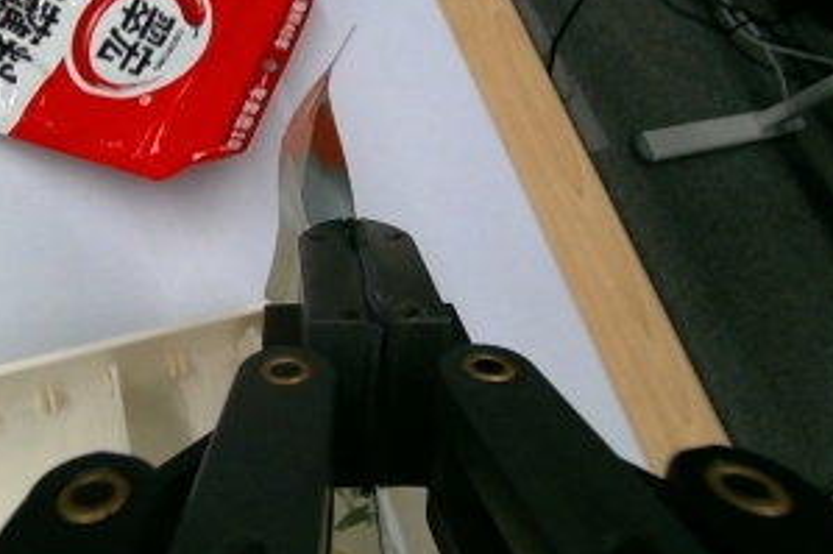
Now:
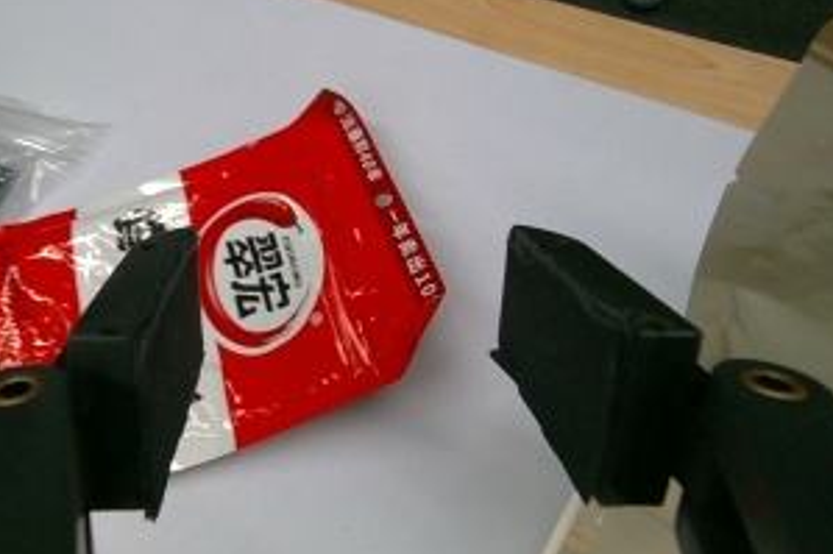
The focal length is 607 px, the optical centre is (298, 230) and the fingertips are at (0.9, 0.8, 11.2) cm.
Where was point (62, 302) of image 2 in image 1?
out of view
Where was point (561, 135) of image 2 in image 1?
[436, 140]
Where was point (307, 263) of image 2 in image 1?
[177, 61]
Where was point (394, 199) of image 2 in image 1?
[276, 69]
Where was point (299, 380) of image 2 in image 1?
[94, 128]
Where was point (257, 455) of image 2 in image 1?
[20, 152]
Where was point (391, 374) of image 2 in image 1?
[156, 173]
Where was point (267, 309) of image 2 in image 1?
[119, 66]
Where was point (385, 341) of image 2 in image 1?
[172, 150]
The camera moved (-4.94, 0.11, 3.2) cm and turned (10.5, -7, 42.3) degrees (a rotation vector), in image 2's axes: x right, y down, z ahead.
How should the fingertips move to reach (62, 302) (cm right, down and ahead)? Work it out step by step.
In image 1: out of view, so can't triangulate
Estimated depth ≈ 28.2 cm
Right of the camera = (x - centre x) · depth / focal length = (62 - 298) · 28.2 / 607 = -11.0 cm
Down from the camera = (y - centre y) · depth / focal length = (302 - 230) · 28.2 / 607 = 3.3 cm
From the fingertips = (right, down, depth) - fingertips = (-11.0, 3.3, 28.2) - (0.9, 0.8, 11.2) = (-11.9, 2.5, 17.0) cm
If I closed now, would that point be between the fingertips? no
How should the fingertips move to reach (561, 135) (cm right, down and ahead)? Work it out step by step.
In image 1: (436, 140)
Lens distortion: small
With the camera's turn undone = (436, 140) rotated by (-10.5, 7, -42.3) degrees = (447, 145)
Parallax in x = 447 - 561 = -114 px
Pixels from centre = 447 - 298 = 149 px
Depth = (focal length · move right - pixels from centre · move ahead) / parallax = (607 · (-4.94) - 149 · 3.2) / (-114) = (-2998.58 - 476.8) / (-114) = -3475.38 / (-114) = 30.5 cm
Right of the camera = (x - centre x) · depth / focal length = (561 - 298) · 30.5 / 607 = 13.2 cm
Down from the camera = (y - centre y) · depth / focal length = (135 - 230) · 30.5 / 607 = -4.8 cm
From the fingertips = (right, down, depth) - fingertips = (13.2, -4.8, 30.5) - (0.9, 0.8, 11.2) = (12.3, -5.6, 19.3) cm
If I closed now, would that point be between the fingertips? no
